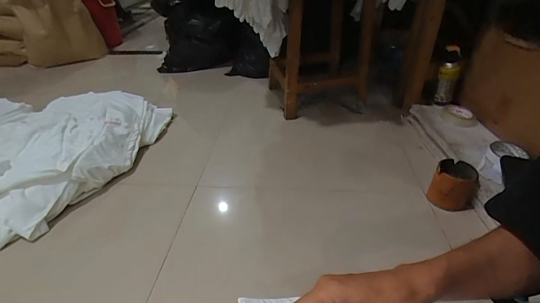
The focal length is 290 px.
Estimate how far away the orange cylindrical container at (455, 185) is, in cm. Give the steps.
Endpoints: (464, 161), (444, 210)
Actual span ≈ 12.5 cm
Span in the image = √((464 - 444)² + (210 - 161)²) = 53 px
Depth = focal length × actual span / span in the image = 290 × 12.5 / 53 = 68.4 cm
